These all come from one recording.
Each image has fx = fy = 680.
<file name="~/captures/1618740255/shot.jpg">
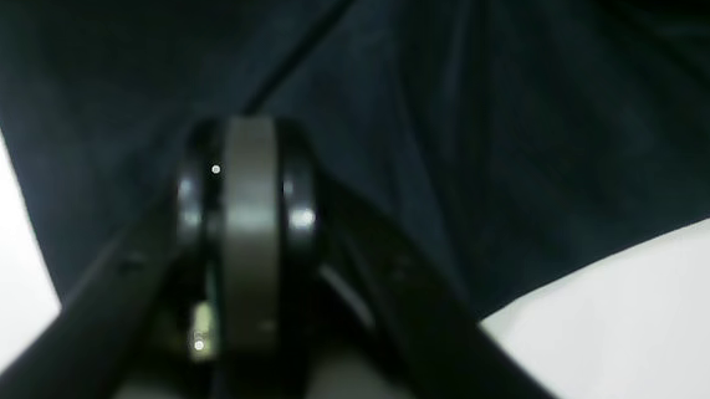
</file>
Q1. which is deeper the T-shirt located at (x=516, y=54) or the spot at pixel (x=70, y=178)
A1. the T-shirt located at (x=516, y=54)

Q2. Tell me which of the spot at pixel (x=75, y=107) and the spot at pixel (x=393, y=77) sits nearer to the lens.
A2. the spot at pixel (x=75, y=107)

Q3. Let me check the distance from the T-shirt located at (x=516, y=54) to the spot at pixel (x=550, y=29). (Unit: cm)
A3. 1.7 centimetres

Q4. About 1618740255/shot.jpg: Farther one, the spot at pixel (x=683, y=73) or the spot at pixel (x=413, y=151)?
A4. the spot at pixel (x=683, y=73)

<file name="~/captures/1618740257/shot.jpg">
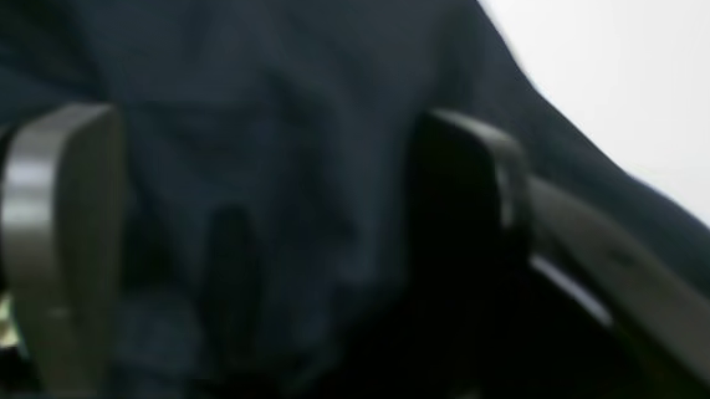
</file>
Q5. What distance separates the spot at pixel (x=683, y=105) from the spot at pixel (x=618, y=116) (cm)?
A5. 2.3 centimetres

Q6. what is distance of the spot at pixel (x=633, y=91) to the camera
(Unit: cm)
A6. 25.9 centimetres

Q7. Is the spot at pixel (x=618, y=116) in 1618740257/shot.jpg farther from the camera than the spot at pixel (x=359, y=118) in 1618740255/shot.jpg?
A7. yes

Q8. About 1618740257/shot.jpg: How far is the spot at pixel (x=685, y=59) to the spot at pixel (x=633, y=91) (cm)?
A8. 2.1 centimetres

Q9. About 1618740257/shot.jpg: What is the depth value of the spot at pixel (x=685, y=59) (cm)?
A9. 26.0 centimetres

